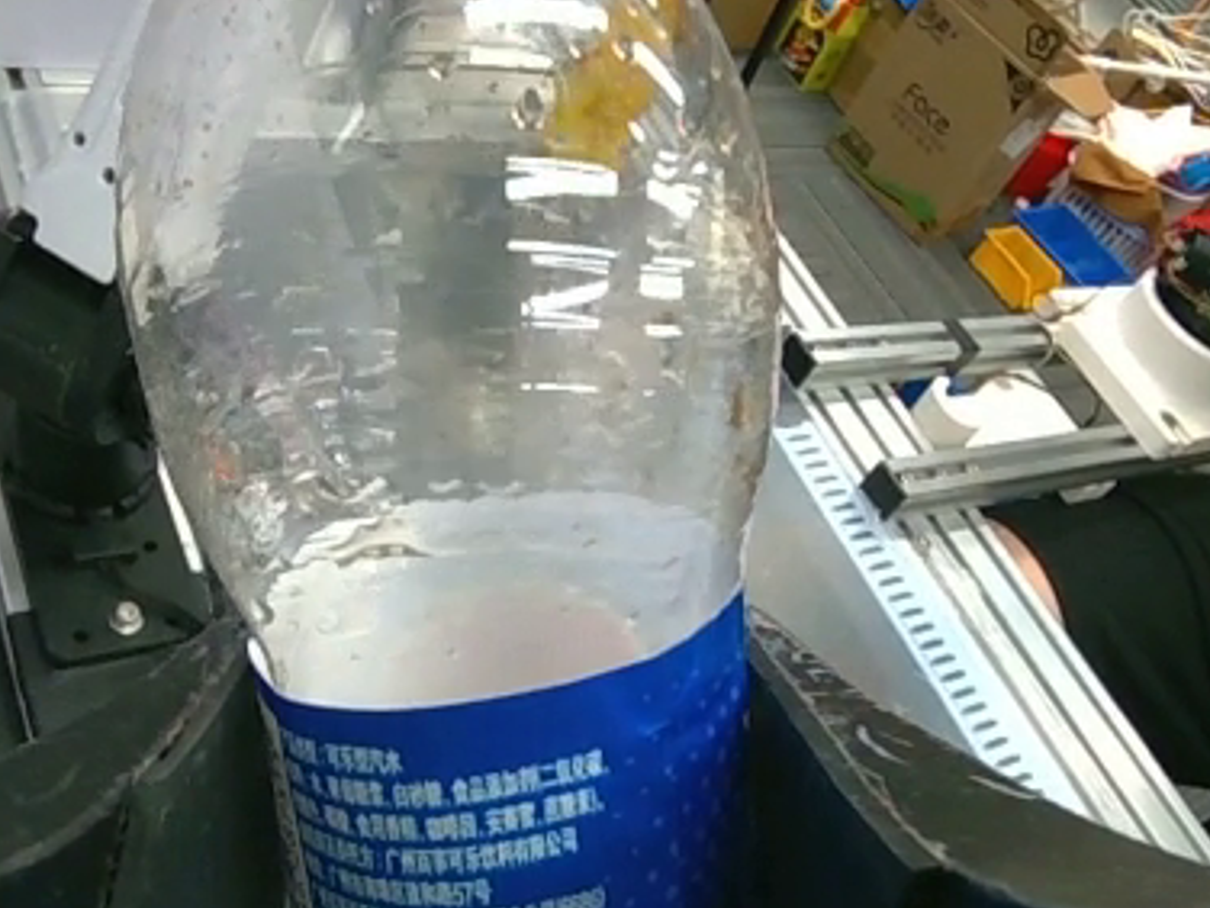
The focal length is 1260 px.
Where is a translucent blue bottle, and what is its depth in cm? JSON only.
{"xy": [448, 230], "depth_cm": 10.0}
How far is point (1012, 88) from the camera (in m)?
2.47
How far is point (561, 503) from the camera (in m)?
0.10
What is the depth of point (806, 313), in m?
0.88
